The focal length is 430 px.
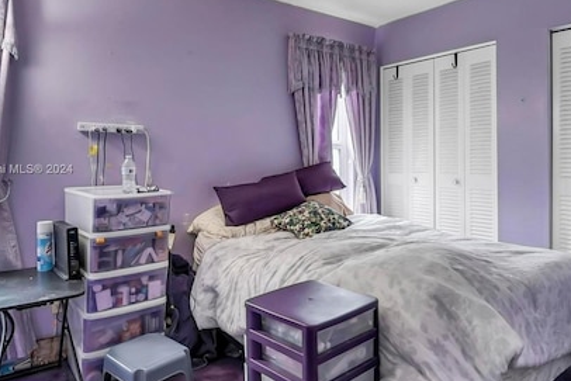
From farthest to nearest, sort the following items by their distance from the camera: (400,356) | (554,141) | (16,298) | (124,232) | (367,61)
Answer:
(367,61) > (554,141) > (124,232) > (16,298) > (400,356)

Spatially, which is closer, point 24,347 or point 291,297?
point 291,297

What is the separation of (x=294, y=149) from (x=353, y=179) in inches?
29.2

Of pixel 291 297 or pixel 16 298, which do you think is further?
pixel 16 298

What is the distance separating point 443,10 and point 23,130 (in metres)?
3.22

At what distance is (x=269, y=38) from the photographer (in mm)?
3543

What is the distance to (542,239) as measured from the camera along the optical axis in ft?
9.60

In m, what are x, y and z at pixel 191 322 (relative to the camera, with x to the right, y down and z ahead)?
(-0.55, 0.80, 2.76)

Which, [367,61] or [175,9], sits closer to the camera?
[175,9]

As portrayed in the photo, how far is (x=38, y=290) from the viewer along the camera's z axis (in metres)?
2.15

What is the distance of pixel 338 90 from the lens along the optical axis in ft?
12.8

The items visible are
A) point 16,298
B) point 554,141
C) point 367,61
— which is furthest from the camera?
point 367,61

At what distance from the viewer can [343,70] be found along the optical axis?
3.90 m

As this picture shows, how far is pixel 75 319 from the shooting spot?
257 cm

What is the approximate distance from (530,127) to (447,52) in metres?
0.99

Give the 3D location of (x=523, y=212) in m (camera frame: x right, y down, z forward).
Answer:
(1.79, 0.17, 3.03)

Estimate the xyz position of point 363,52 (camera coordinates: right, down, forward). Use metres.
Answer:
(0.76, -1.34, 4.05)

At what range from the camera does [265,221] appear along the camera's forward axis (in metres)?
3.09

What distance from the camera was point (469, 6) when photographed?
3307 mm

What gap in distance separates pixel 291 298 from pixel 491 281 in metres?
0.86

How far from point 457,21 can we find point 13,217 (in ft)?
11.3

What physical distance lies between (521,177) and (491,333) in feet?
6.22

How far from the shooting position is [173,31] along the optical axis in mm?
3124
